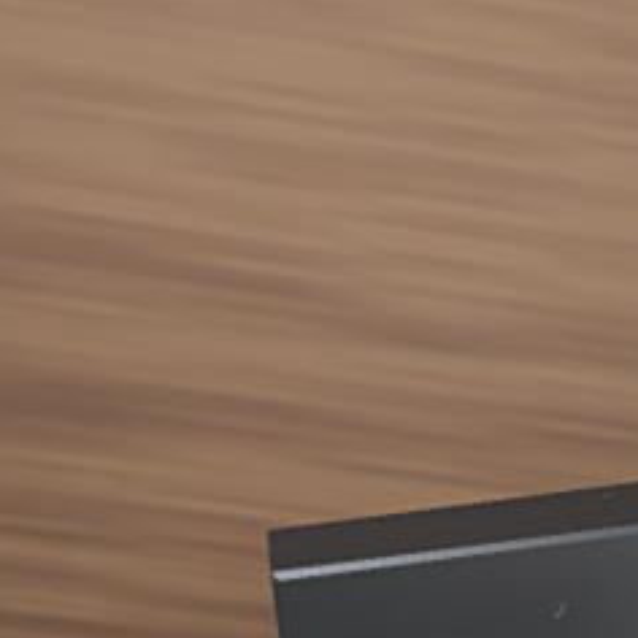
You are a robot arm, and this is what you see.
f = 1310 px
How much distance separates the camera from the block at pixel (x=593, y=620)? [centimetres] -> Approximately 15.5 centimetres.
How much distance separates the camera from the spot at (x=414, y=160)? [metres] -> Approximately 0.159 metres.
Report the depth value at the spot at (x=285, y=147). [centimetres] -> Approximately 15.8 centimetres.
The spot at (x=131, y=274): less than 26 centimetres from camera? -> Yep.
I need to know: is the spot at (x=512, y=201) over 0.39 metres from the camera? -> Nope.
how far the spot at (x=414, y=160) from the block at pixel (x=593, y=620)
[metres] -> Approximately 0.059 metres.
